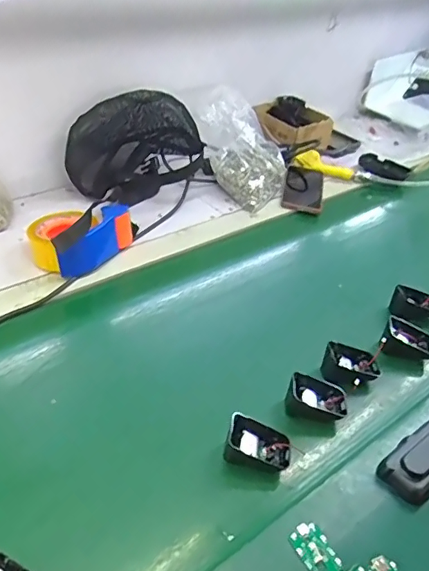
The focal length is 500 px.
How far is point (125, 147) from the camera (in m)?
0.86
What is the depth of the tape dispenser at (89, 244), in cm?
76.2
